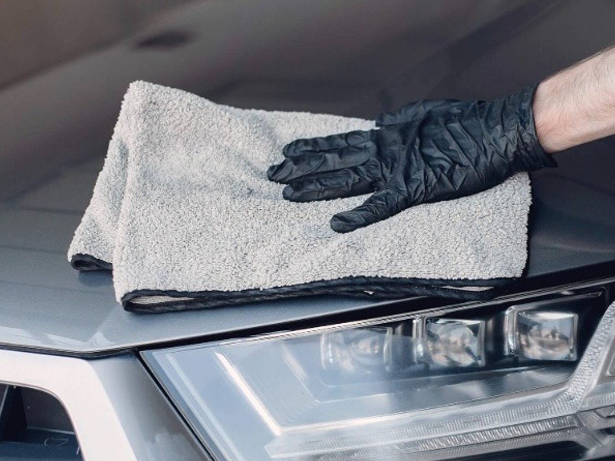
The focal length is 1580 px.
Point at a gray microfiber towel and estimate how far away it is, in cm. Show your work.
Location: (257, 236)
Endpoints: (93, 193), (524, 255)
Size in pixels = sqrt((524 - 93)^2 + (255 - 193)^2) = 435 px
Physical size: about 33.2 cm
Depth = focal length * physical size / size in pixels = 1580 * 33.2 / 435 = 120.6 cm
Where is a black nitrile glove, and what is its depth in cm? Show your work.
Location: (416, 157)
Endpoints: (269, 178), (534, 130)
Size in pixels = sqrt((534 - 269)^2 + (178 - 130)^2) = 269 px
Physical size: about 22.2 cm
Depth = focal length * physical size / size in pixels = 1580 * 22.2 / 269 = 130.4 cm
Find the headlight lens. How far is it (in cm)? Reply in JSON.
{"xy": [506, 383], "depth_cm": 115.4}
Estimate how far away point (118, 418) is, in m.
1.117
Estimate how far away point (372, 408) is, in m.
1.146
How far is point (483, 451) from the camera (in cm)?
114.4
